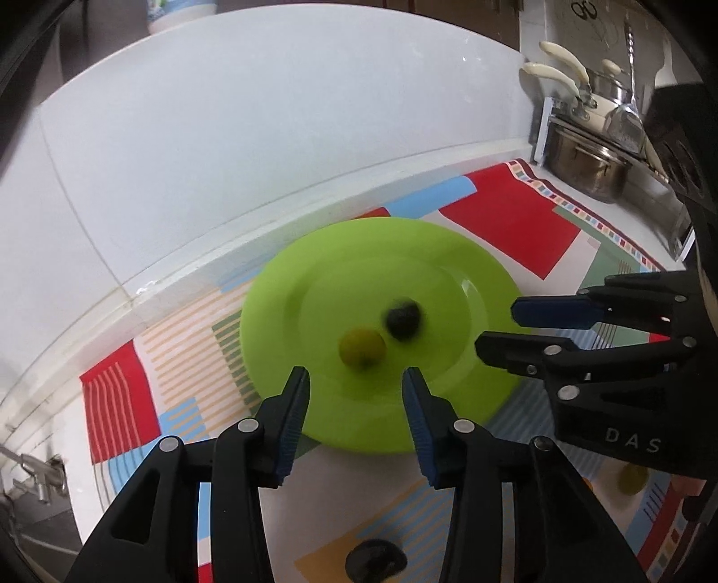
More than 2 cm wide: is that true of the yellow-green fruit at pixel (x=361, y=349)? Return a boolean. true
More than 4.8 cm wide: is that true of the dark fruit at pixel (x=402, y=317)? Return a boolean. false
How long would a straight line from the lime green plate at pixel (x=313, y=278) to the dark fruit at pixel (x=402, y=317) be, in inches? 3.5 in
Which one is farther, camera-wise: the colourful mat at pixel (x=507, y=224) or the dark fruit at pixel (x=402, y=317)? the colourful mat
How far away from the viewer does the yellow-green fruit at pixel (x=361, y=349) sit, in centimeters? 16.9 cm
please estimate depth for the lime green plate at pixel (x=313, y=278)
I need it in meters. 0.234 m
